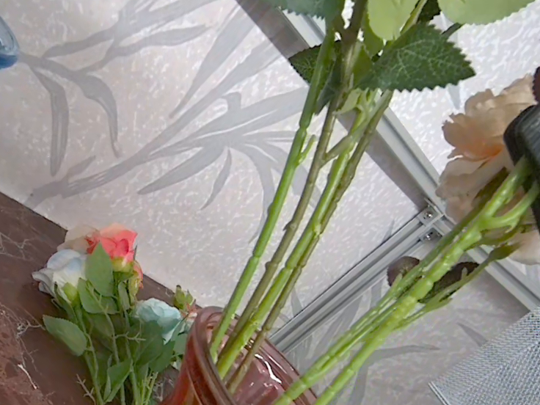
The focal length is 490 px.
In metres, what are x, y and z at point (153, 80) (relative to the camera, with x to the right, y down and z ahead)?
(-0.154, -0.151, 0.673)

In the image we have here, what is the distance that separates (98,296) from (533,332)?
0.640 metres

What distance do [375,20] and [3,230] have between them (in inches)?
18.71

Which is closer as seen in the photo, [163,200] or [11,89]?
[11,89]

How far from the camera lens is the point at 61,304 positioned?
502 mm

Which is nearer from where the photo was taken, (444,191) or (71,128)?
(444,191)

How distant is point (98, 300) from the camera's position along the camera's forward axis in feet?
1.689

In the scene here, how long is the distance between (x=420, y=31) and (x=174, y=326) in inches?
17.48

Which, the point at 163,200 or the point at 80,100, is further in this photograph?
the point at 163,200

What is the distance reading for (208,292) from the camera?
924 mm

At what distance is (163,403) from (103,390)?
0.909 feet

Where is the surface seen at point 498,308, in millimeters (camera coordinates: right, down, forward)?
(335, 166, 926)

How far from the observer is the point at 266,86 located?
2.504ft

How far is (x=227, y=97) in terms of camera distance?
73.9 centimetres

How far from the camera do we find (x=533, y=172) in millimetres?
254

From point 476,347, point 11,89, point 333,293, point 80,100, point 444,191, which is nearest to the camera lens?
point 444,191

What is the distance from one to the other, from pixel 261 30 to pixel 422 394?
0.602 meters

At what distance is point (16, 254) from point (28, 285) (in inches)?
1.78

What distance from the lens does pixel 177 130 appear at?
728mm

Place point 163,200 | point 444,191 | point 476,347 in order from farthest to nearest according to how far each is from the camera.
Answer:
point 476,347 > point 163,200 > point 444,191

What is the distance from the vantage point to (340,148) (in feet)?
0.782

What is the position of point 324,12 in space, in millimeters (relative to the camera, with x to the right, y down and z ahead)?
(15, -63, 211)

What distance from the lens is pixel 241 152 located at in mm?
801
